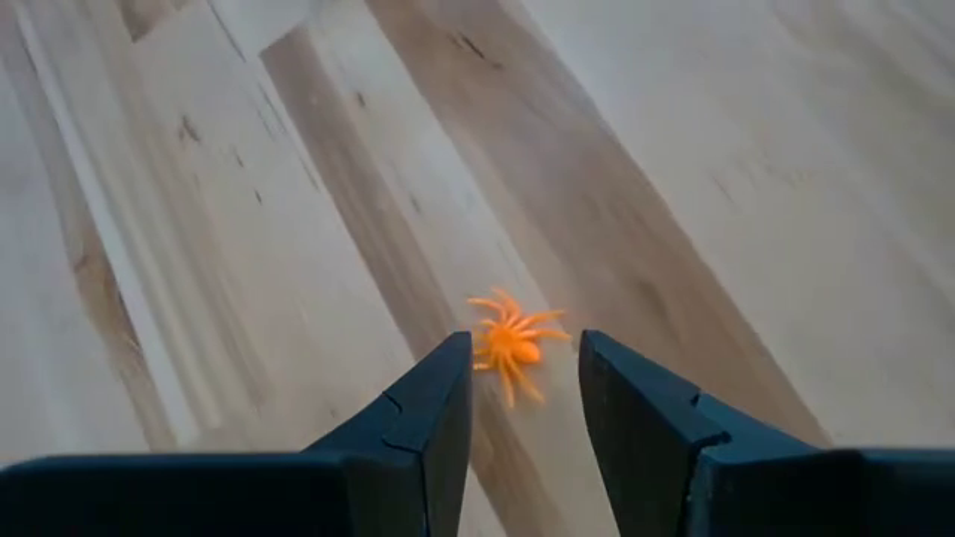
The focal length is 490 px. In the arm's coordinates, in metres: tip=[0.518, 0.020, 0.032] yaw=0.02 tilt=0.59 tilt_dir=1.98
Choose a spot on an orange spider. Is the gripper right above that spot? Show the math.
Orange spider: at (509, 348)
Going straight down, the gripper lands at: (551, 352)
Offset right in the picture ~ -0.012 m
Offset up in the picture ~ 0.001 m
Picture right, in the arm's axes = (cos(yaw), sin(yaw)) = (cos(0.02), sin(0.02)) = (1.000, 0.020)
Picture up, in the arm's axes = (-sin(yaw), cos(yaw)) = (-0.020, 1.000)
Move = offset right * picture right + offset up * picture up = -0.012 * (1.000, 0.020) + 0.001 * (-0.020, 1.000) = (-0.012, 0.001) m
Goal = tip + move = (0.518, 0.020) + (-0.012, 0.001) = (0.506, 0.021) m
Distance to move = sqrt((-0.012)**2 + 0.001**2) = 0.012 m
Lined up (within 0.02 m)? 0.012 < 0.02, so yes
